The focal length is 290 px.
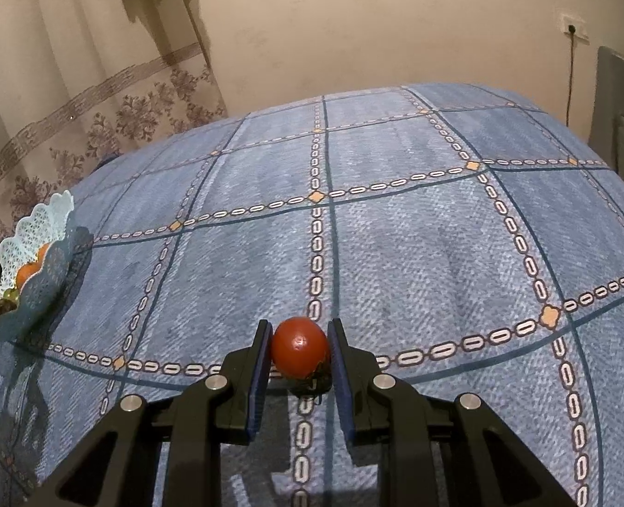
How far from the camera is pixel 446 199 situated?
178mm

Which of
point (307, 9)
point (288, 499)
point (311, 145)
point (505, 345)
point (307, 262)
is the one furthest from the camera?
point (307, 9)

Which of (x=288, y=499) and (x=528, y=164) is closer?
(x=288, y=499)

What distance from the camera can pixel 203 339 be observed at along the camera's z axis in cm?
14.9

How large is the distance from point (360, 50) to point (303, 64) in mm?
212

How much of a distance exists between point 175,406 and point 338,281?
0.11 m

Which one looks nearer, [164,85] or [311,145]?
[311,145]

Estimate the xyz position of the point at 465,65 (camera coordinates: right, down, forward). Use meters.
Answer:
(0.580, -0.697, 0.777)

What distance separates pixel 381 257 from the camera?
162 millimetres

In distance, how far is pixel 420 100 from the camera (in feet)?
1.01

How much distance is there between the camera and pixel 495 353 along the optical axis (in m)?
0.11

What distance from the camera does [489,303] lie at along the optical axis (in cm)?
12.3

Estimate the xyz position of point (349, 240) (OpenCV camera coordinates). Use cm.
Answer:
(2.3, -0.8, 17.7)

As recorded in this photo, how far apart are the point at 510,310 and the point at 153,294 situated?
22.5cm

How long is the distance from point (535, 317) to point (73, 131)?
795 millimetres

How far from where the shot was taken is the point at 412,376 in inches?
4.42

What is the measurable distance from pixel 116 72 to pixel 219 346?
752mm

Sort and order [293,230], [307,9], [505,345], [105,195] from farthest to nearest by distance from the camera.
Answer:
[307,9] > [105,195] > [293,230] > [505,345]

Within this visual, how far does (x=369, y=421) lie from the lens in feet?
0.20

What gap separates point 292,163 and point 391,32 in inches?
35.23

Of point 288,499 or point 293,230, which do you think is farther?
point 293,230

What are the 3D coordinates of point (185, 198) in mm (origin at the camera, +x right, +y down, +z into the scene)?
(-124, -54, 256)

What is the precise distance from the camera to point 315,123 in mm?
321
